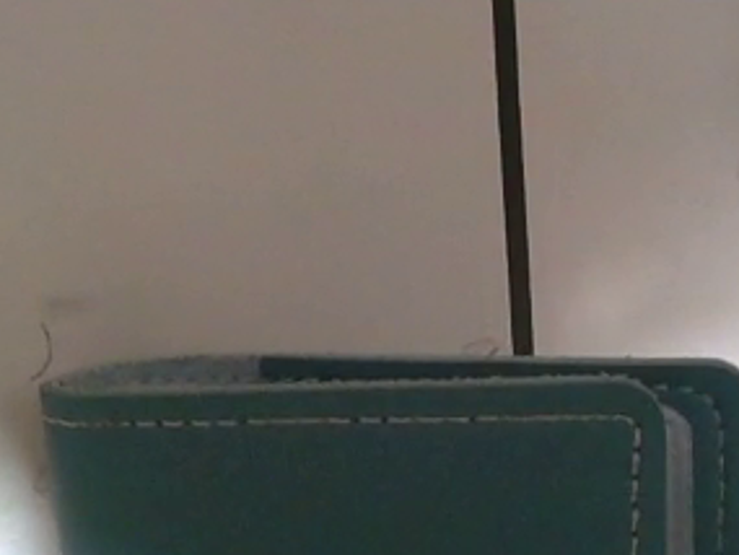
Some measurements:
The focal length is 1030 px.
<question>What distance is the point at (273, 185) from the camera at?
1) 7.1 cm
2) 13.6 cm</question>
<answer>2</answer>
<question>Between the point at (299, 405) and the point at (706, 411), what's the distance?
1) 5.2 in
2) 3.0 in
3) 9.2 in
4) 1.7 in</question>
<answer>4</answer>
